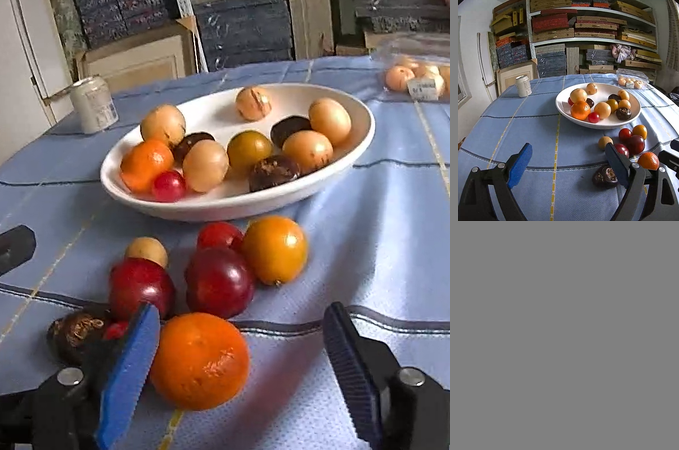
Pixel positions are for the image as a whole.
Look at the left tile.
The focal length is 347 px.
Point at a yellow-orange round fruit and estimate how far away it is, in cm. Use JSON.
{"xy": [275, 249], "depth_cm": 18.5}
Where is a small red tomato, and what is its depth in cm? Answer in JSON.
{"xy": [219, 236], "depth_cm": 20.8}
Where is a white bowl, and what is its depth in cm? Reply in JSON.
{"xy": [240, 205], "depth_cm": 21.4}
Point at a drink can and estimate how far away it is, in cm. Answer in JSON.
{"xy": [94, 104], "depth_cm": 48.8}
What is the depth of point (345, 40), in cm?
123.2
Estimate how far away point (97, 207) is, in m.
0.320
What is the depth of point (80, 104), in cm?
48.3
